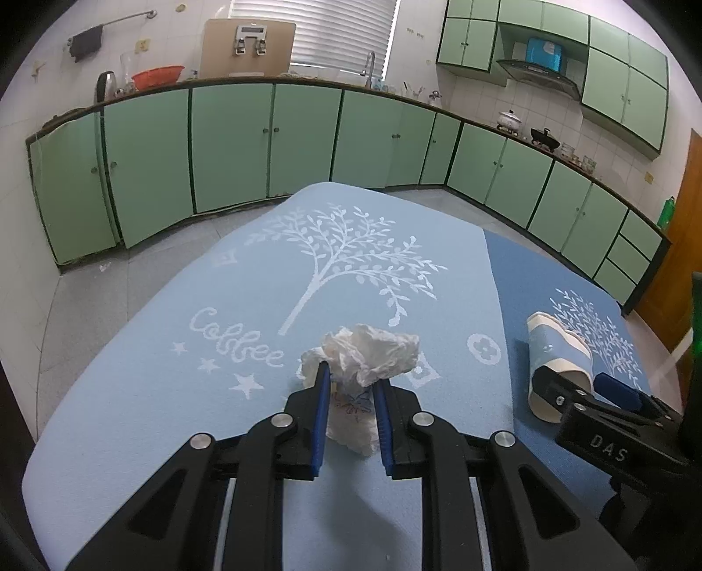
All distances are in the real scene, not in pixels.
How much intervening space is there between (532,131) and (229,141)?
2352mm

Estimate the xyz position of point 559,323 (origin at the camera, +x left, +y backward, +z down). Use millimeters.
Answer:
(-179, -181, 21)

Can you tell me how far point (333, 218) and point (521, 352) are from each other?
253mm

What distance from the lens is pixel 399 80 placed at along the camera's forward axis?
1830mm

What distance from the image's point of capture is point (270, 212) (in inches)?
12.00

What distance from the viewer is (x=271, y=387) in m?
0.148

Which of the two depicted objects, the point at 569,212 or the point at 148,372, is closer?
the point at 148,372

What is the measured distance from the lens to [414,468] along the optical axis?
64 mm

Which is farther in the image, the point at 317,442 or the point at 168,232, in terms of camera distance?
the point at 168,232

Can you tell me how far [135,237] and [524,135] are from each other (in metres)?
3.191

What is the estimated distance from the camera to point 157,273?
36.50 inches

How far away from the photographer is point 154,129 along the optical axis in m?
0.767

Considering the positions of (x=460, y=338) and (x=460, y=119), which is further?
(x=460, y=119)

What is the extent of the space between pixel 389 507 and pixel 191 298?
0.198m

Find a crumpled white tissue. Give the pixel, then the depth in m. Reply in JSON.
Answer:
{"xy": [367, 356], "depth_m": 0.120}

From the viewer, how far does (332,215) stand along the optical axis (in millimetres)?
319

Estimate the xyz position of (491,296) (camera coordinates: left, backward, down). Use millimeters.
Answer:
(-145, -252, -3)

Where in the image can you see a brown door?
(685, 246)

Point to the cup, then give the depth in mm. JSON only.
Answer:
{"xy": [555, 360], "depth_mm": 139}

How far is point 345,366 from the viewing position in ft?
0.371
